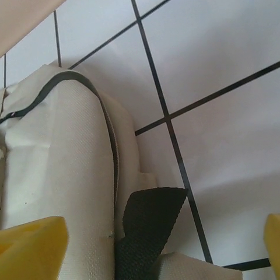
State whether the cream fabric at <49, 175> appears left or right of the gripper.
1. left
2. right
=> 1.
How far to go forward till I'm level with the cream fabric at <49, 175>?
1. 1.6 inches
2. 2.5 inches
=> 2.
